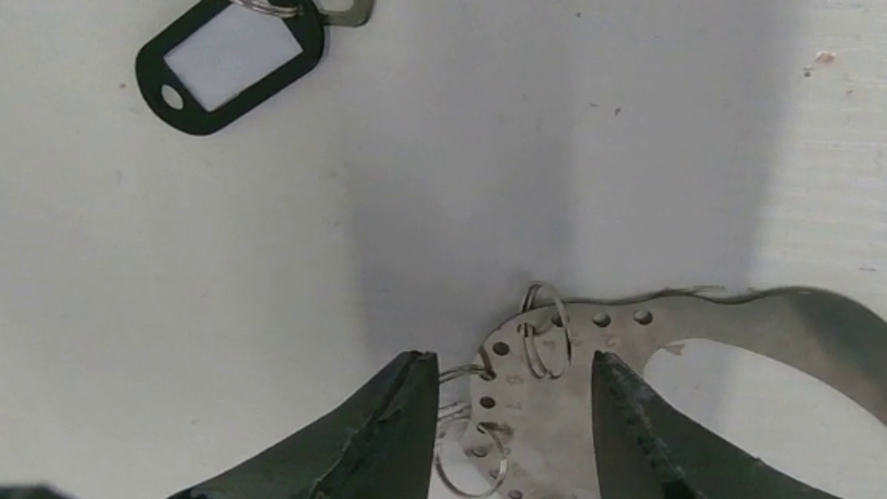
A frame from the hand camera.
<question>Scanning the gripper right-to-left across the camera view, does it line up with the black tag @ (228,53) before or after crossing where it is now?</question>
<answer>after</answer>
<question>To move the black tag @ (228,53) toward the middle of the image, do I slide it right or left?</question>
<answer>right</answer>
